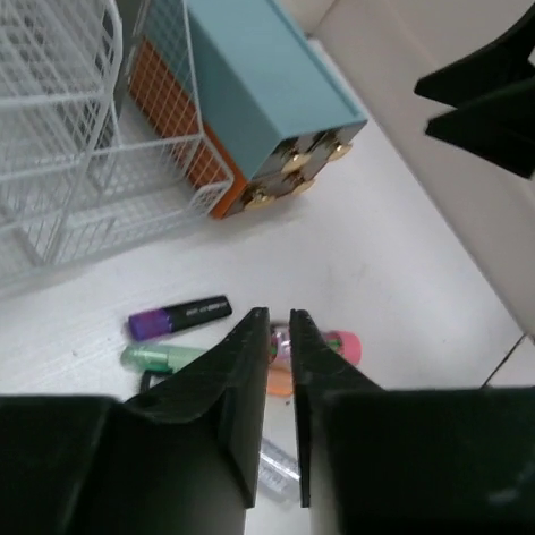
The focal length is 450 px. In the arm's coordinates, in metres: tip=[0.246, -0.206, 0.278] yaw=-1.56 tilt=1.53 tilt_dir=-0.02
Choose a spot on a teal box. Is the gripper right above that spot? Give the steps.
Teal box: at (279, 110)
Where the gripper would land: (100, 471)
Offset right in the image ~ 0.062 m
Offset up in the image ~ 0.309 m
Image right, in the arm's axes = (cos(yaw), sin(yaw)) = (cos(-1.56), sin(-1.56)) = (0.011, -1.000)
Image up, in the arm's axes = (-sin(yaw), cos(yaw)) = (1.000, 0.011)
Move = offset right * image right + offset up * image up = 0.062 * (0.011, -1.000) + 0.309 * (1.000, 0.011) = (0.310, -0.059) m
New position = tip + move = (0.246, -0.206) + (0.310, -0.059) = (0.556, -0.265) m
Length of the move = sqrt(0.310**2 + (-0.059)**2) = 0.316 m
Lined up (within 0.02 m)? 0.316 >= 0.02, so no
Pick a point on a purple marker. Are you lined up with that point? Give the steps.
Purple marker: at (168, 320)
Where the gripper would land: (100, 471)
Offset right in the image ~ 0.025 m
Offset up in the image ~ 0.130 m
Image right, in the arm's axes = (cos(yaw), sin(yaw)) = (cos(-1.56), sin(-1.56)) = (0.011, -1.000)
Image up, in the arm's axes = (-sin(yaw), cos(yaw)) = (1.000, 0.011)
Move = offset right * image right + offset up * image up = 0.025 * (0.011, -1.000) + 0.130 * (1.000, 0.011) = (0.130, -0.024) m
New position = tip + move = (0.246, -0.206) + (0.130, -0.024) = (0.376, -0.230) m
Length of the move = sqrt(0.130**2 + (-0.024)**2) = 0.132 m
Lined up (within 0.02 m)? 0.132 >= 0.02, so no
